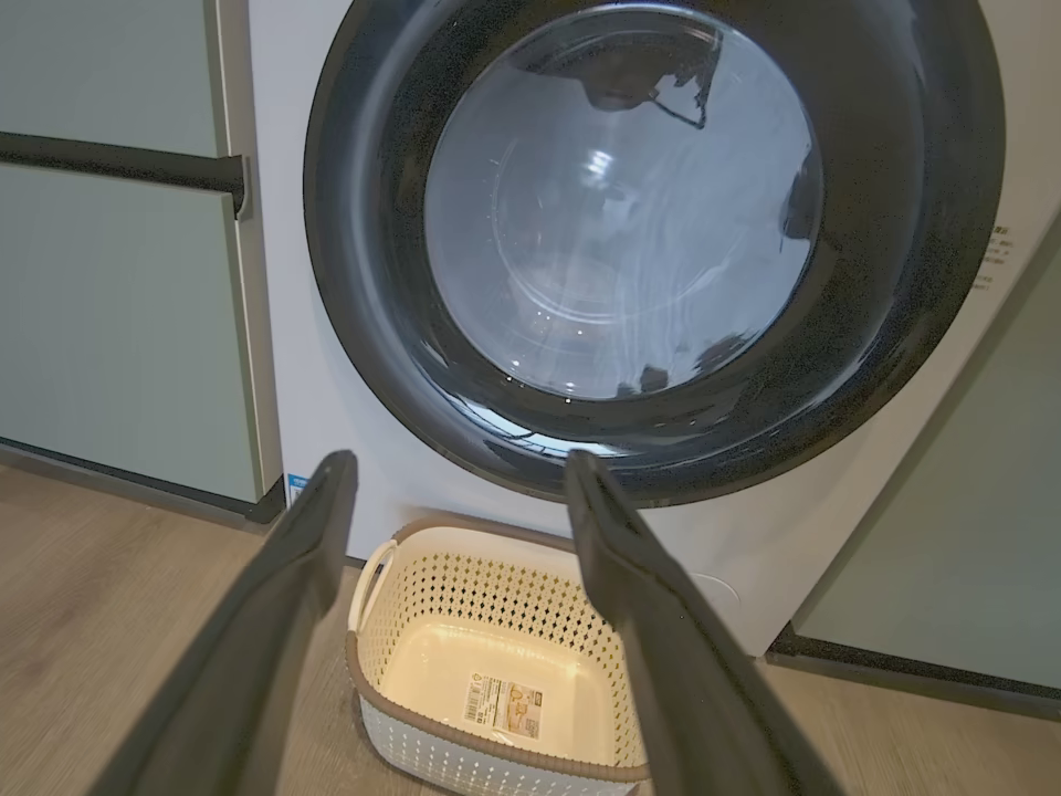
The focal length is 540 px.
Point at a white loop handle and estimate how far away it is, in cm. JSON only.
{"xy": [363, 598], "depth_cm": 46.9}
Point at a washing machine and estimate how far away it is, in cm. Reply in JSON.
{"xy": [658, 222], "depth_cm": 41.4}
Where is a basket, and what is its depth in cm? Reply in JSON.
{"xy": [486, 661], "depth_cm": 60.5}
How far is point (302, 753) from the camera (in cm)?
51.5
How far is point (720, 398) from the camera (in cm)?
42.9
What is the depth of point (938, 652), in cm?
55.1
